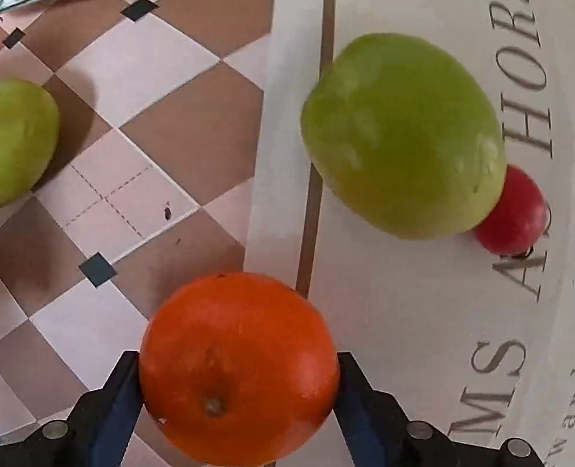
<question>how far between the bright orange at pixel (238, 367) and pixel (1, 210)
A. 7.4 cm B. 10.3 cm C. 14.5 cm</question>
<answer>C</answer>
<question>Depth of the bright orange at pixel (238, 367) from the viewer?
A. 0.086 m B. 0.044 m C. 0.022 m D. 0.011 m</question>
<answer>A</answer>
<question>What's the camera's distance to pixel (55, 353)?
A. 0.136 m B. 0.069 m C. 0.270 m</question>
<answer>A</answer>
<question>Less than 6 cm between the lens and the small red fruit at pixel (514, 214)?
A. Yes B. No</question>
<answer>B</answer>
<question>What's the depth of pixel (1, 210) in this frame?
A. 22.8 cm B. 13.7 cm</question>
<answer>B</answer>
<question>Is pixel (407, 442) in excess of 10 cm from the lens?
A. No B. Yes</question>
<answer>A</answer>
